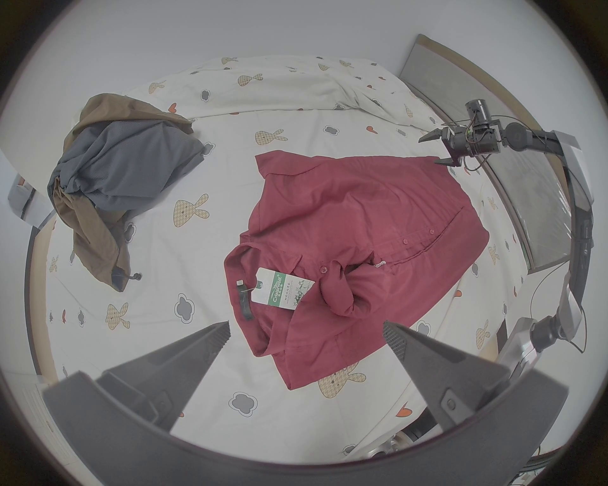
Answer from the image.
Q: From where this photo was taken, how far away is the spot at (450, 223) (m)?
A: Looks like 0.336 m.
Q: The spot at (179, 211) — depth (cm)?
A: Close to 27.8 cm.
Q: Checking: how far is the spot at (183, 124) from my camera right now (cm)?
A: About 29.2 cm from the camera.
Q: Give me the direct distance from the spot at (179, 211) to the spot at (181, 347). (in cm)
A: Looks like 31.8 cm.
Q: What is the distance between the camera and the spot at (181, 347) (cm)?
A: That's 5.4 cm.
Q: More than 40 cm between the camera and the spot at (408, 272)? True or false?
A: False.
